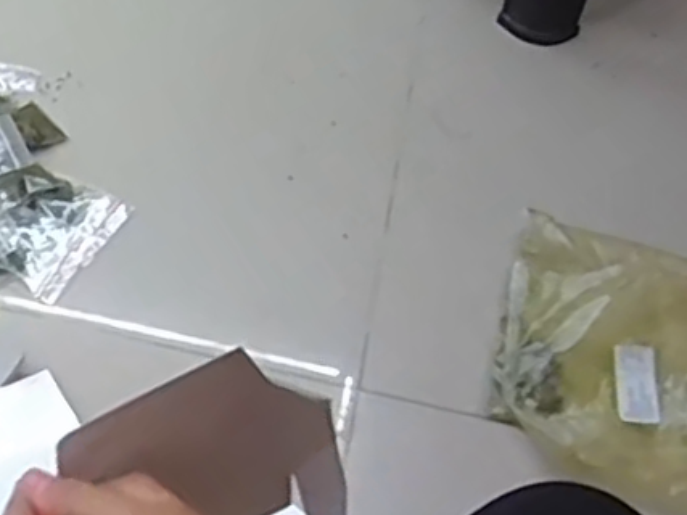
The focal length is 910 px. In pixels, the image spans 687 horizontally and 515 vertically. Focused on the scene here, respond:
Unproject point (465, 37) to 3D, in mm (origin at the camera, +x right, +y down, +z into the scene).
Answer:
(147, -265, 1075)

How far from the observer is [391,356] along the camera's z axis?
2.497ft

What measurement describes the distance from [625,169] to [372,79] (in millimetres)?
344

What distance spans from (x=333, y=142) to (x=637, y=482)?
389mm

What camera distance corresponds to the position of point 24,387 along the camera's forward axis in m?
0.688

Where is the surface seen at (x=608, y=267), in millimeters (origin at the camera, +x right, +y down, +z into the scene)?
(214, 6, 756)

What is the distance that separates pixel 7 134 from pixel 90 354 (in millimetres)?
231

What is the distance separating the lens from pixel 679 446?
0.718m

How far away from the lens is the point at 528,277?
77.8cm

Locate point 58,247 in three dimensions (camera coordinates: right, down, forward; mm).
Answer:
(-242, -10, 770)

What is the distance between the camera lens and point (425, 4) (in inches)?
42.25

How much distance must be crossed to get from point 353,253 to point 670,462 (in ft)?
0.967

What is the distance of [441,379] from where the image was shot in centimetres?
75.7

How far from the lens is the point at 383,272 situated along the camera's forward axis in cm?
78.6

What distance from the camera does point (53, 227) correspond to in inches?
30.44

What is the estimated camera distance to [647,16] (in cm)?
99.5

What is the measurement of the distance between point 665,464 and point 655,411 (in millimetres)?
40

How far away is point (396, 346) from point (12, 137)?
1.246ft
